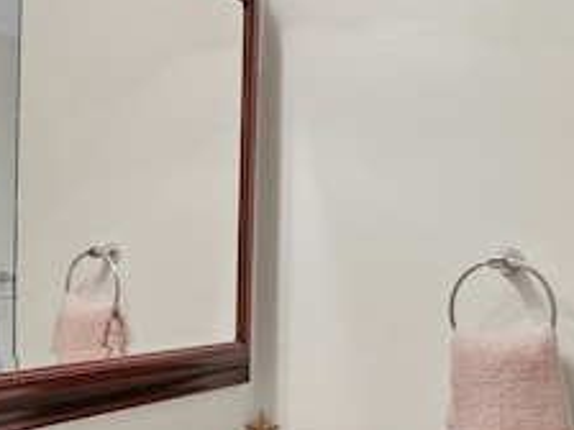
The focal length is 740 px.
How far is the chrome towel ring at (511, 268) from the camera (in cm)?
136.1
